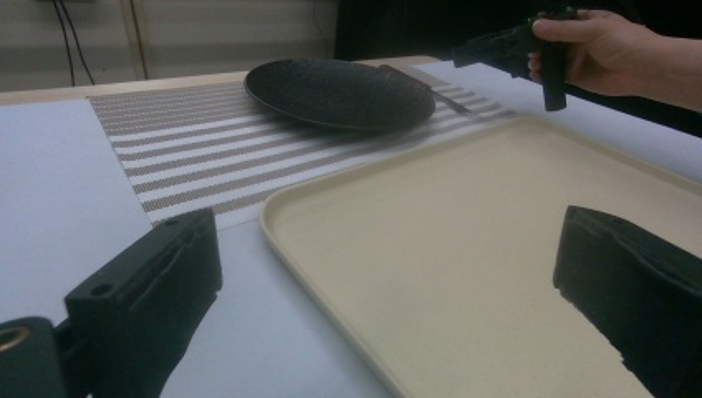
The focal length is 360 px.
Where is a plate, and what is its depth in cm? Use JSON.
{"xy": [340, 92], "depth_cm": 43.4}
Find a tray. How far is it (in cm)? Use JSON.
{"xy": [462, 241], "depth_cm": 24.6}
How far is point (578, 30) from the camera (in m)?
0.36
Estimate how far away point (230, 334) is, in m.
0.17
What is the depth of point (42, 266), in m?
0.19
